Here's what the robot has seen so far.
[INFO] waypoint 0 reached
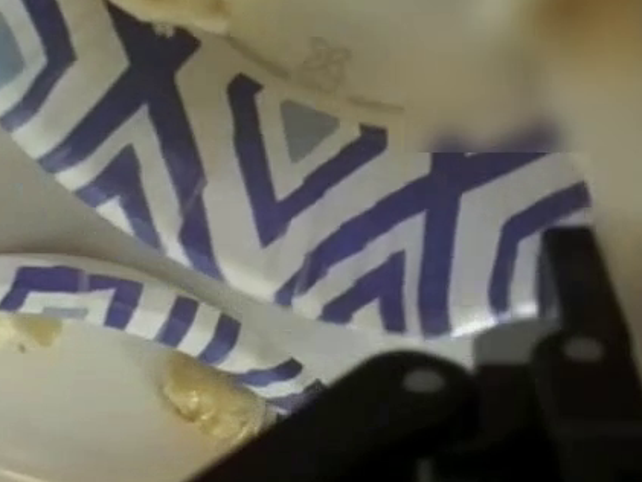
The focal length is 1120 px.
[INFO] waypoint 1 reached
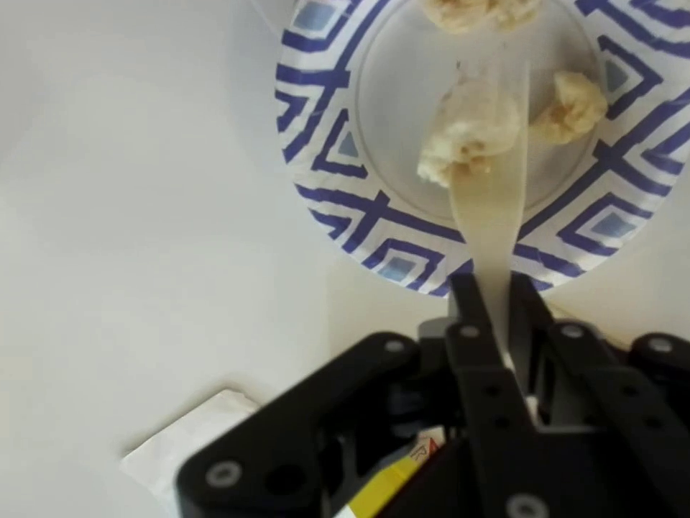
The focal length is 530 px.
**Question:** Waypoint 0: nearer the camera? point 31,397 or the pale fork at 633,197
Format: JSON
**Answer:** {"result": "pale fork at 633,197"}

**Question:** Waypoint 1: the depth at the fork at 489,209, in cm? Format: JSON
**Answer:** {"result_cm": 17.1}

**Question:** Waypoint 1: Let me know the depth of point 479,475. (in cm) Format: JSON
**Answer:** {"result_cm": 7.3}

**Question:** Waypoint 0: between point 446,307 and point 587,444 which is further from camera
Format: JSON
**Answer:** {"result": "point 446,307"}

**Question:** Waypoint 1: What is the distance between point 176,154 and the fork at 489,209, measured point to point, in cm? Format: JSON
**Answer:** {"result_cm": 15.6}

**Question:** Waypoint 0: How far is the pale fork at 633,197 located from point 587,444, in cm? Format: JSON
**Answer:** {"result_cm": 7.1}

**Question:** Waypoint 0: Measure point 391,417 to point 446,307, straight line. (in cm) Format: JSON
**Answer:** {"result_cm": 8.9}

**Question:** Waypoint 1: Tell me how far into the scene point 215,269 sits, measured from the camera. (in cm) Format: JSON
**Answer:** {"result_cm": 28.3}

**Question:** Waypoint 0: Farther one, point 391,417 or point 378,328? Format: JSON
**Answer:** {"result": "point 378,328"}

